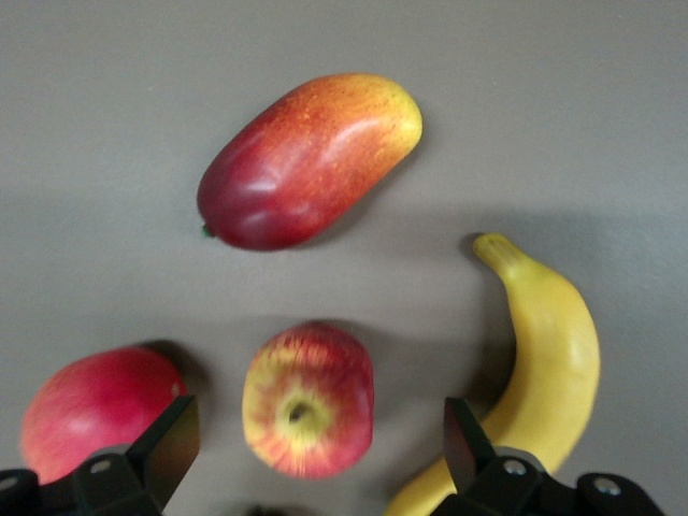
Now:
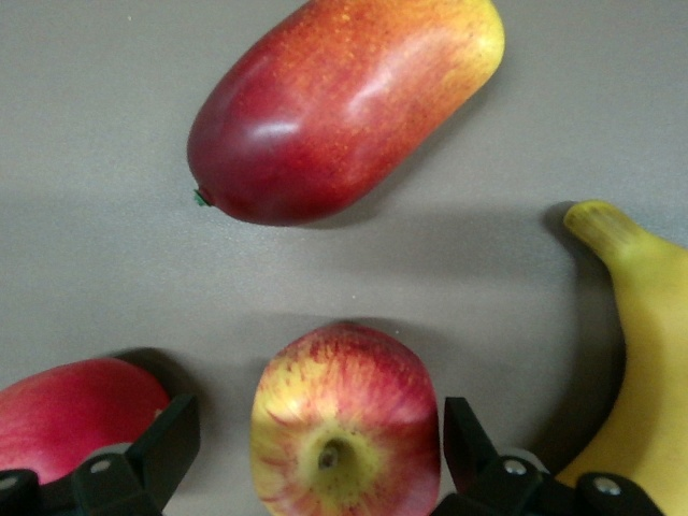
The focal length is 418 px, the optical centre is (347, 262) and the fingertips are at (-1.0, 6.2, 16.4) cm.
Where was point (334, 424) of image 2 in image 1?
[299, 393]
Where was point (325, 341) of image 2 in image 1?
[294, 337]
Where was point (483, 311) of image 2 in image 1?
[415, 313]
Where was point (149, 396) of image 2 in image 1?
[168, 374]
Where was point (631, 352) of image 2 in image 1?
[516, 342]
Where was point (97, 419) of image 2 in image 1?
[131, 390]
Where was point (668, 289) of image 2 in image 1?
[535, 300]
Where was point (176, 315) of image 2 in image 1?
[185, 315]
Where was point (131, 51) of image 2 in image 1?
[151, 112]
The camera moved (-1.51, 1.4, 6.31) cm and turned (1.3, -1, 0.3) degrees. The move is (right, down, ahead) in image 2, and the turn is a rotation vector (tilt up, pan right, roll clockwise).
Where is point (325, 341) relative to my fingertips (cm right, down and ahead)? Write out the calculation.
In image 1: (294, 337)
Lens distortion: small
Corrected for the turn = (294, 337) rotated by (-1.3, 1, -0.3) degrees = (302, 347)
Disparity in x = 302 - 325 = -23 px
Pixels from centre = 302 - 347 = -45 px
Depth = (focal length * move right - pixels from centre * move ahead) / disparity = (418 * (-1.51) - (-45) * 6.31) / (-23) = (-631.18 - (-283.95)) / (-23) = -347.23 / (-23) = 15.1 cm
Right of the camera = (x - centre x) * depth / focal length = (325 - 347) * 15.1 / 418 = -0.8 cm
Down from the camera = (y - centre y) * depth / focal length = (341 - 262) * 15.1 / 418 = 2.9 cm
Offset = (right, down, depth) - fingertips = (-0.8, 2.9, 15.1) - (-1.0, 6.2, 16.4) = (0.2, -3.3, -1.3) cm
Between the fingers? no
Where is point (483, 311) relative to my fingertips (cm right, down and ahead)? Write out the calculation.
In image 1: (415, 313)
Lens distortion: small
Corrected for the turn = (415, 313) rotated by (-1.3, 1, -0.3) degrees = (423, 322)
Disparity in x = 423 - 483 = -60 px
Pixels from centre = 423 - 347 = 76 px
Depth = (focal length * move right - pixels from centre * move ahead) / disparity = (418 * (-1.51) - 76 * 6.31) / (-60) = (-631.18 - 479.56) / (-60) = -1110.74 / (-60) = 18.5 cm
Right of the camera = (x - centre x) * depth / focal length = (483 - 347) * 18.5 / 418 = 6.0 cm
Down from the camera = (y - centre y) * depth / focal length = (311 - 262) * 18.5 / 418 = 2.2 cm
Offset = (right, down, depth) - fingertips = (6.0, 2.2, 18.5) - (-1.0, 6.2, 16.4) = (7.0, -4.0, 2.1) cm
Between the fingers? no
